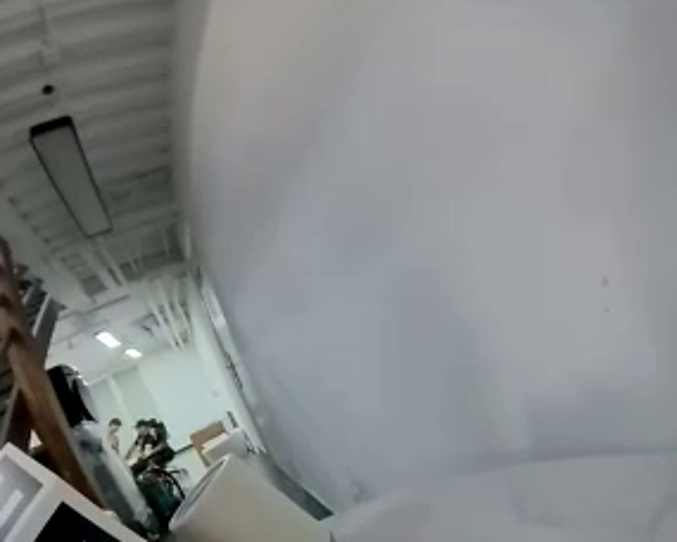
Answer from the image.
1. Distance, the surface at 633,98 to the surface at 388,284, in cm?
About 43.9 cm.
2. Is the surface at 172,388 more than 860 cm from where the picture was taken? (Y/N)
N.
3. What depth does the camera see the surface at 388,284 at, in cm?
Maybe 61.4 cm.
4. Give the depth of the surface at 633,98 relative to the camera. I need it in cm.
I'd estimate 23.9 cm.
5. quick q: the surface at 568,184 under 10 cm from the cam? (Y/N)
N.
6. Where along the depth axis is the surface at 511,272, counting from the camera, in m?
That's 0.383 m.
